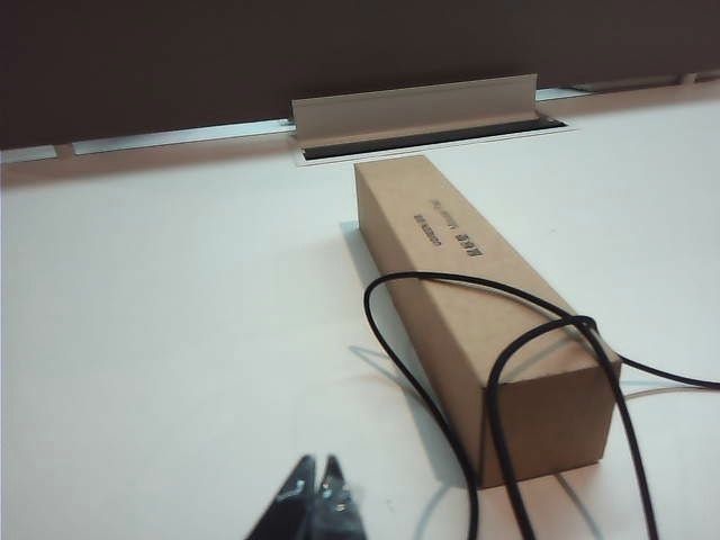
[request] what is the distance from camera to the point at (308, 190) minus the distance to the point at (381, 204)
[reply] by 20.2cm
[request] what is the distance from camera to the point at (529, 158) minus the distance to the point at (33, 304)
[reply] by 22.3cm
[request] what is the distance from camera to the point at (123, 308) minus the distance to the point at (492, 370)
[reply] by 18.5cm
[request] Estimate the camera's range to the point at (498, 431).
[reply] About 21.5cm from the camera.
